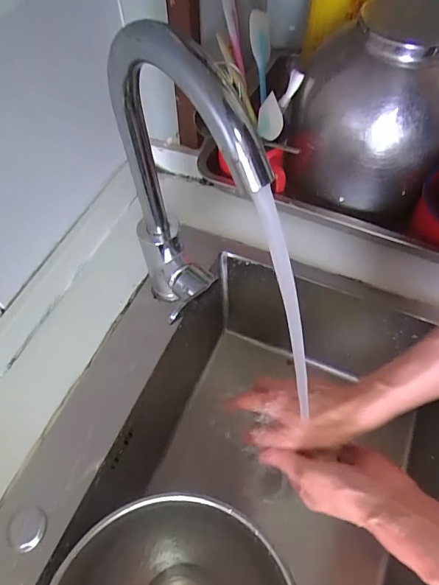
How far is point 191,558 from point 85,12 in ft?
2.356

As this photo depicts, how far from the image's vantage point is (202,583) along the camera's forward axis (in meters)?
0.535

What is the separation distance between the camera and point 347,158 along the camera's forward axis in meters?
0.493

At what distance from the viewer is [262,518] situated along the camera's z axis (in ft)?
1.939

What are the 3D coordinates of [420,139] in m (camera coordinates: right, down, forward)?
(0.220, -0.168, 0.459)

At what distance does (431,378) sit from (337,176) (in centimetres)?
26.5

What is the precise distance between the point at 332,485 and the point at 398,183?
34.8 cm

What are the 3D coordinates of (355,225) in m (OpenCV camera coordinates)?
(0.168, -0.083, 0.518)

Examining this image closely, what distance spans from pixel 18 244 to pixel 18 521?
24.21 inches

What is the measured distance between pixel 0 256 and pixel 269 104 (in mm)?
678

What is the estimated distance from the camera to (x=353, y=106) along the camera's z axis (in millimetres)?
469

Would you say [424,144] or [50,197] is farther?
[50,197]

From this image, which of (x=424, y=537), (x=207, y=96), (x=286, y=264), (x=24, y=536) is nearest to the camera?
(x=207, y=96)

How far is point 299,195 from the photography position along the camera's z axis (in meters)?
0.568

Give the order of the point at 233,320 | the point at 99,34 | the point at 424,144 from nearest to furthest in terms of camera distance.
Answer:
the point at 424,144 → the point at 99,34 → the point at 233,320

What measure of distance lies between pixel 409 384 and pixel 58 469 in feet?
1.156

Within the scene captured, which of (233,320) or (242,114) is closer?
(242,114)

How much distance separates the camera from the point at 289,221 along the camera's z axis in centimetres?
57.9

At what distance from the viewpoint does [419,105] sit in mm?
442

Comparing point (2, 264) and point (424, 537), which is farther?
point (2, 264)

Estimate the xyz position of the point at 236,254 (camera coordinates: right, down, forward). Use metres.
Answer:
(0.024, -0.052, 0.570)

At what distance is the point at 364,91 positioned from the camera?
17.90 inches

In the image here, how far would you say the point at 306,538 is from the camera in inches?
23.52
